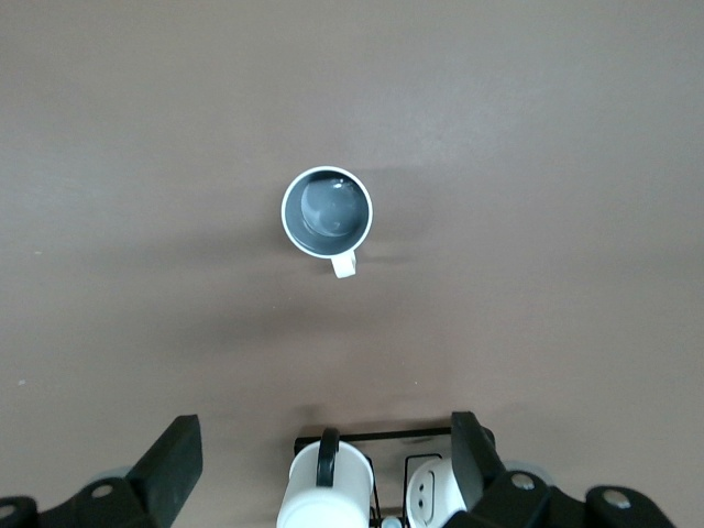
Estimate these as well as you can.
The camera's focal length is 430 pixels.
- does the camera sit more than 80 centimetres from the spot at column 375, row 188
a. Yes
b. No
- b.
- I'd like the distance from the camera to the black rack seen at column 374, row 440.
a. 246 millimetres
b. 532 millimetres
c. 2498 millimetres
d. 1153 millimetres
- b.
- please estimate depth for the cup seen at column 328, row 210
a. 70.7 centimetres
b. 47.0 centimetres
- b.
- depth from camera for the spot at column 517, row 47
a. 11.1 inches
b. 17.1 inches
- b.
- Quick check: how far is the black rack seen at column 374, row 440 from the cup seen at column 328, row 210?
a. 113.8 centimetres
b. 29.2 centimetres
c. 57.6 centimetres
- b.
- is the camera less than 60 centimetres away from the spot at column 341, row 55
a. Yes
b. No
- a.
